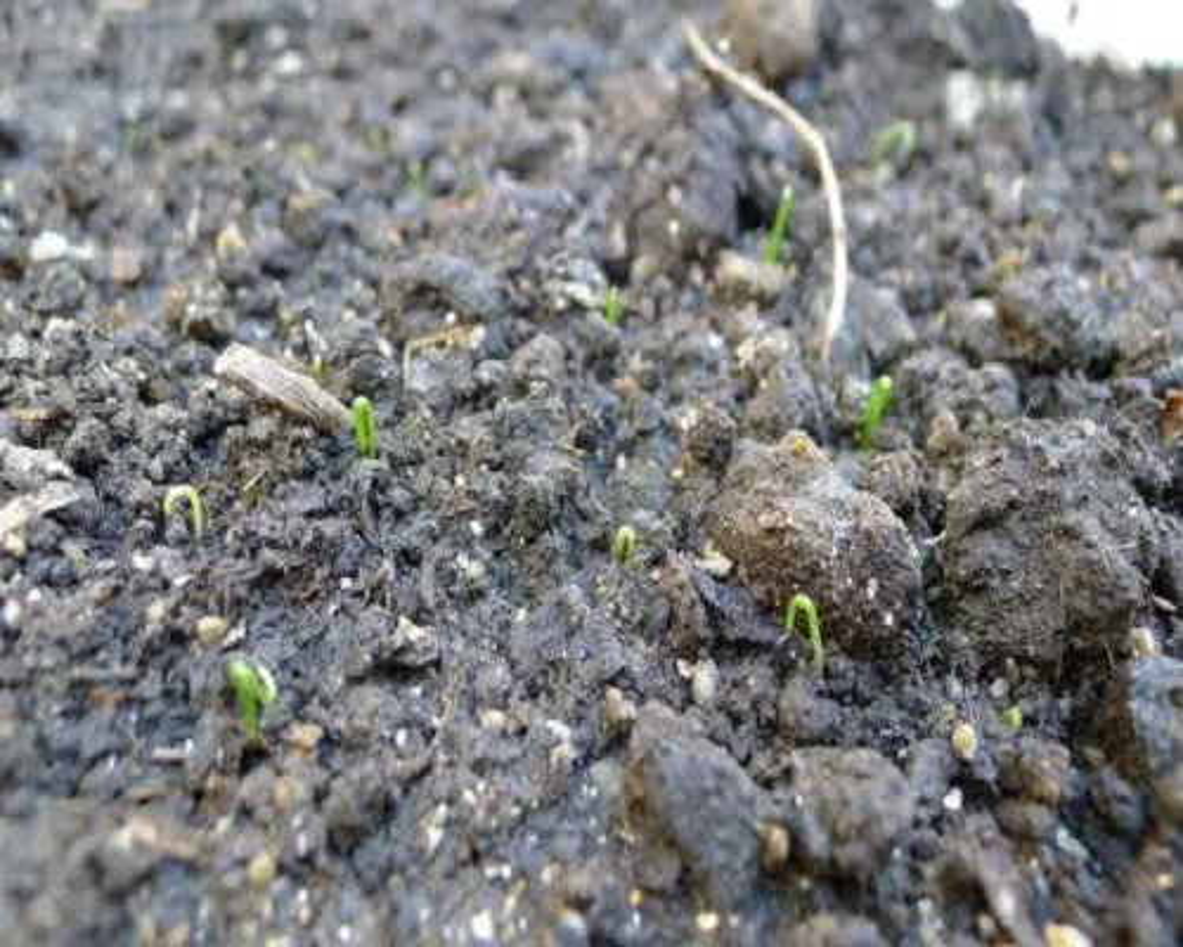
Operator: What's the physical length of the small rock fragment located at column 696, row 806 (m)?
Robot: About 0.019 m, I think.
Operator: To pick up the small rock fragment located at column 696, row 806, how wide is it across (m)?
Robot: About 0.011 m across.
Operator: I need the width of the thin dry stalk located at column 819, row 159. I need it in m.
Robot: Around 0.002 m across.
